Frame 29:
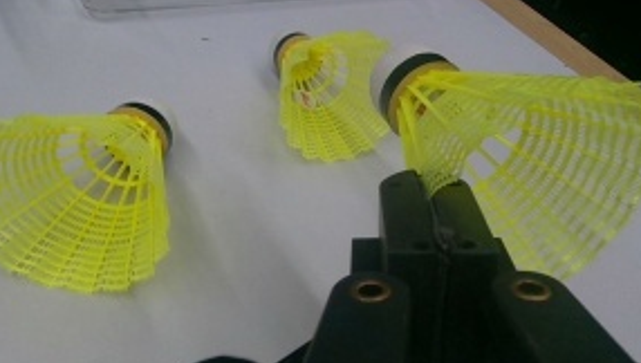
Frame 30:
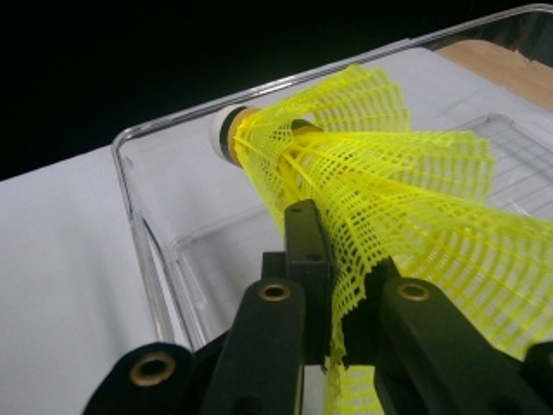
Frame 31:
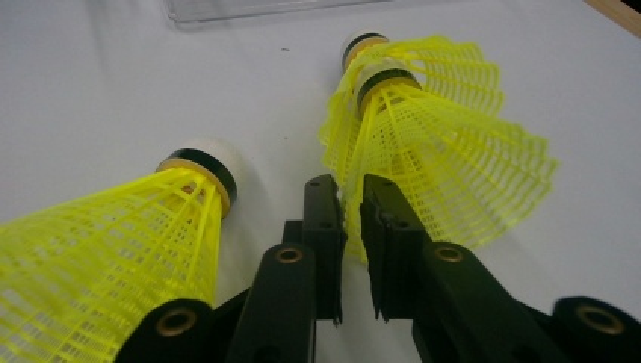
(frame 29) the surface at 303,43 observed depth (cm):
24.9
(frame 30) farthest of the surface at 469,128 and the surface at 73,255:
surface at 469,128
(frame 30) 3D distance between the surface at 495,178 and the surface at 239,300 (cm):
17.3
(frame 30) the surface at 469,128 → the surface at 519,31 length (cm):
6.7
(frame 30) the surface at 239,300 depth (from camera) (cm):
18.9
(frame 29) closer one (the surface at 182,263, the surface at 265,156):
surface at 182,263
